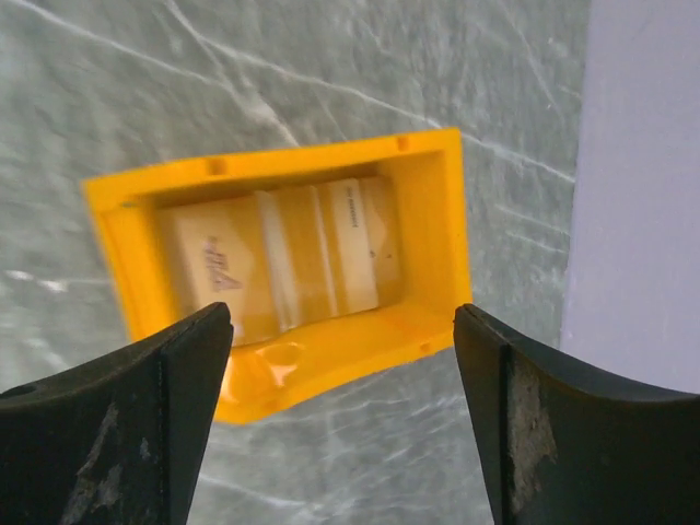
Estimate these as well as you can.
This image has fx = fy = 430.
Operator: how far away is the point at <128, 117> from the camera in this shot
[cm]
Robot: about 22.6cm
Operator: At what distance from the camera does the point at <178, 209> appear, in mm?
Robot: about 230mm
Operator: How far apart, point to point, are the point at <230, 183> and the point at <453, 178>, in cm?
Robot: about 11.3cm
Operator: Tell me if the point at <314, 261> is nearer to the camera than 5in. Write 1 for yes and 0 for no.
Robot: 0
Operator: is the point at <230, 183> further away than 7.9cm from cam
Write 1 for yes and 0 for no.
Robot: 1
